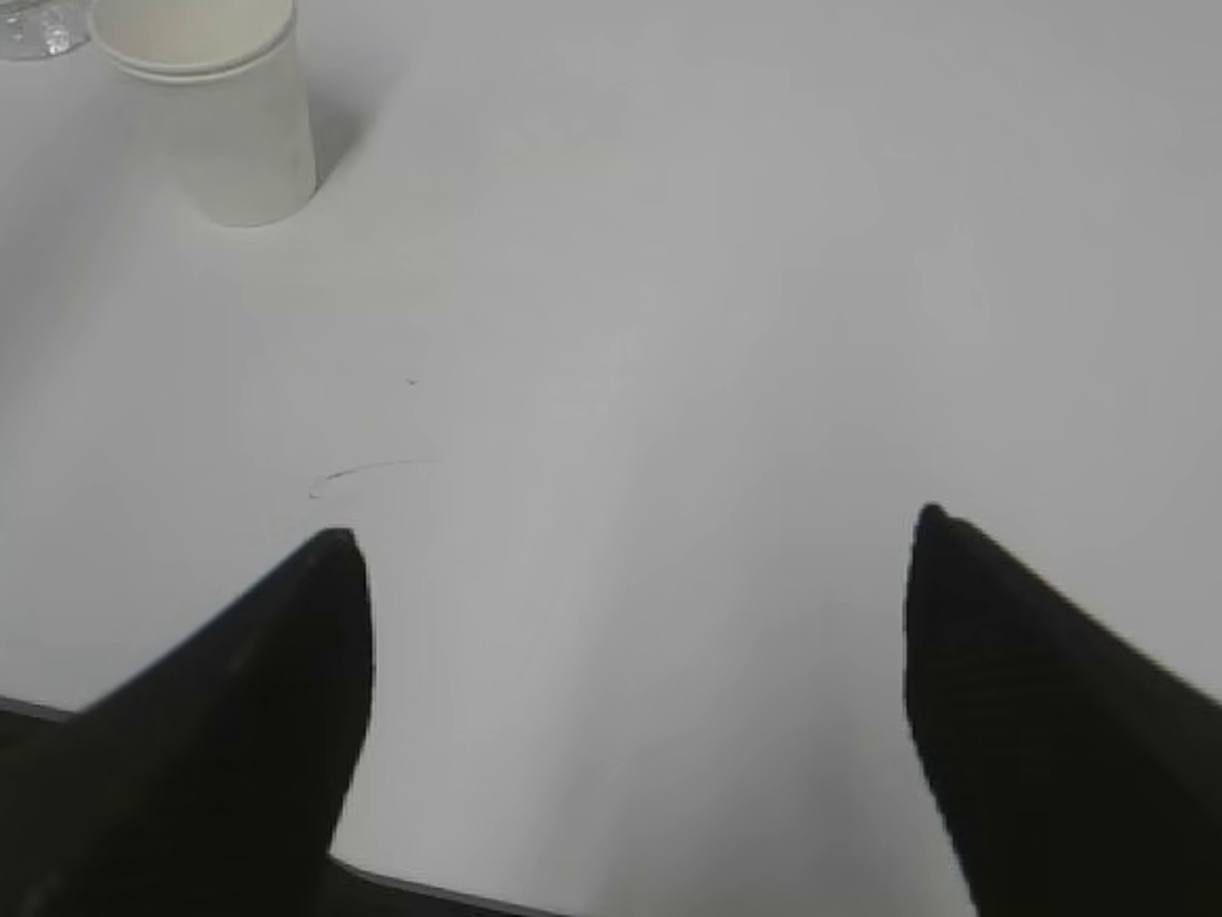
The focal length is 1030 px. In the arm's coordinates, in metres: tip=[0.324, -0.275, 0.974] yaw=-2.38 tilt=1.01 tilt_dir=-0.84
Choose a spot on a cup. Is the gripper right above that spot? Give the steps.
Cup: at (213, 85)
Spot straight below the gripper: (595, 876)
Gap right in the picture ≈ -0.142 m
Gap up in the picture ≈ 0.251 m
Picture right, in the arm's axes = (cos(yaw), sin(yaw)) = (cos(-2.38), sin(-2.38)) = (-0.724, -0.690)
Picture up, in the arm's axes = (-sin(yaw), cos(yaw)) = (0.690, -0.724)
Move = gap right × picture right + gap up × picture up = -0.142 × (-0.724, -0.690) + 0.251 × (0.690, -0.724) = (0.276, -0.084) m
Target = tip + move = (0.324, -0.275) + (0.276, -0.084) = (0.600, -0.359) m
Length of the move = √(0.276² + (-0.084)²) = 0.288 m
Lined up (within 0.02 m)? 0.288 ≥ 0.02, so no
